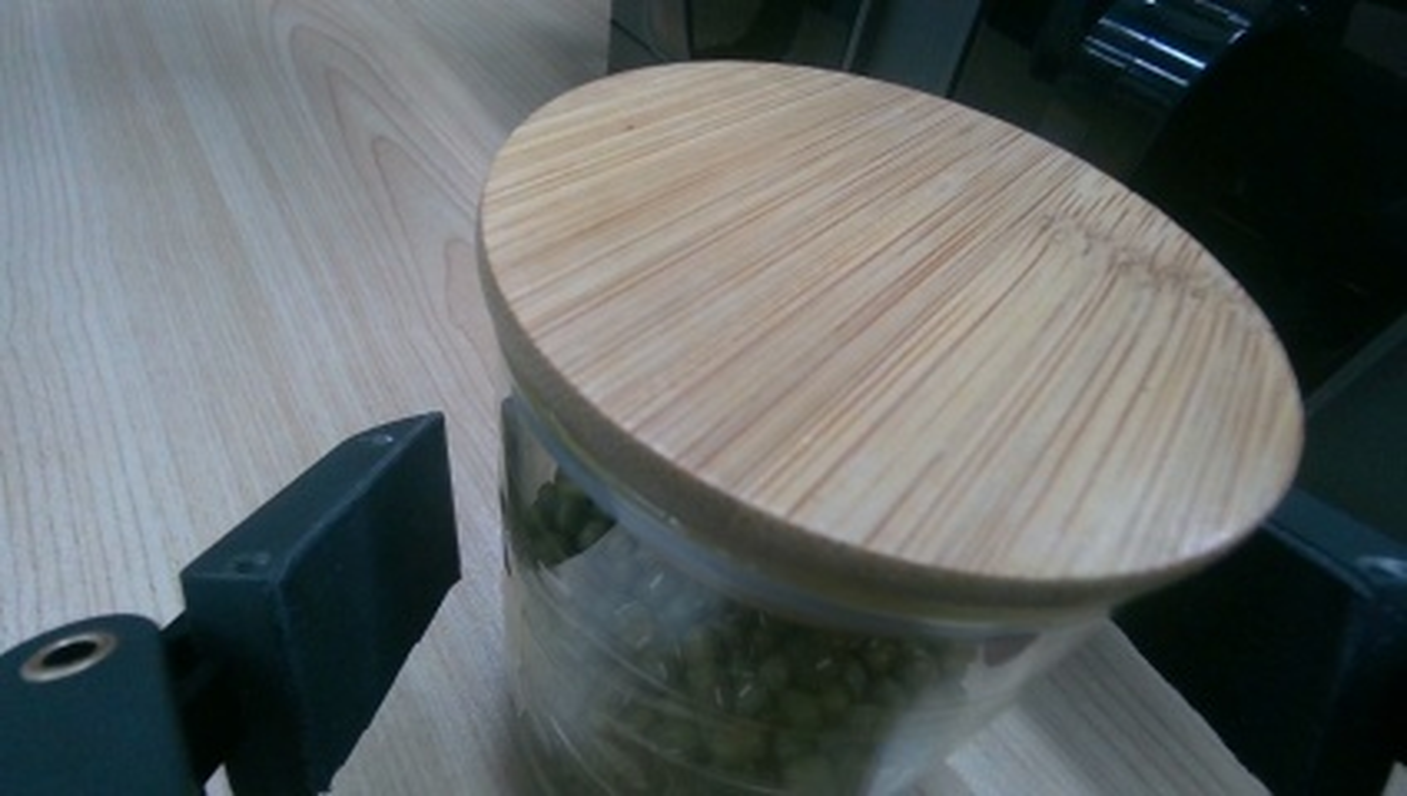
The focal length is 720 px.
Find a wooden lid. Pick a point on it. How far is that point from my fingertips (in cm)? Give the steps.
Where the fingertips would meet: pixel (759, 439), depth: about 11.2 cm
Wooden lid: pixel (881, 339), depth: about 5.3 cm
Forward = object depth - fingertip depth = 5.3 - 11.2 = -5.9 cm
Right of the fingertips: about 0.4 cm
Down from the fingertips: about -1.1 cm
Distance = sqrt(forward^2 + right^2 + down^2) = sqrt((-5.9)^2 + 0.4^2 + (-1.1)^2) = 6.0 cm
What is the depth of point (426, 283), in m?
0.190
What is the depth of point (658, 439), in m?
0.043
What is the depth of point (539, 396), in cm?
4.8
